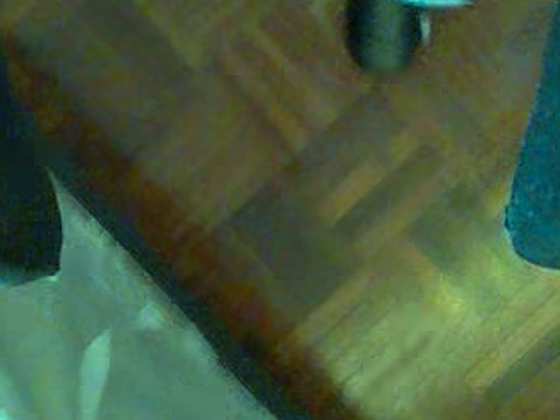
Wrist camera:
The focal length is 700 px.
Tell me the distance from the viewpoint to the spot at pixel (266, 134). About 666 millimeters.
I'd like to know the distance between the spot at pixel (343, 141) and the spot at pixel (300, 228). My estimate is 95 millimeters.
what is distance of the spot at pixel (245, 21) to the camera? Its depth is about 667 millimeters.
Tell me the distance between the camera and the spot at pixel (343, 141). The depth is 669 millimeters.
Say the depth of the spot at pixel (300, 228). The camera is 663 millimeters from the spot at pixel (300, 228).
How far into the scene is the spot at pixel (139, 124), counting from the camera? The spot at pixel (139, 124) sits about 659 millimeters away.
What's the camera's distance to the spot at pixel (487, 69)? Maybe 675 millimeters.
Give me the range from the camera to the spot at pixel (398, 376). I'd estimate 666 millimeters.
